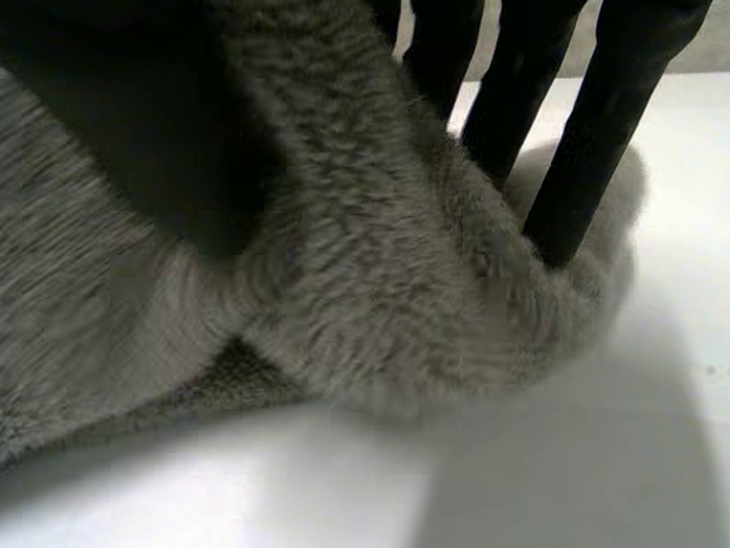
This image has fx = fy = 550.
In terms of distance to the camera, between pixel (667,218) and pixel (718,32) the larger belongs to pixel (718,32).
Relative to the camera, pixel (722,236) sits at a depth of 0.23 meters.
Between pixel (646,459) and pixel (675,373), the nearer to the camera turns out to be pixel (646,459).
The segment joining pixel (646,459) and pixel (689,398) has a length of 0.03 meters.
The camera is separated from pixel (689,398) by 0.15 meters.
The distance between the lens and pixel (168,532) is 0.15 meters.
The distance of pixel (722,236) from pixel (667,218) is about 0.03 meters.
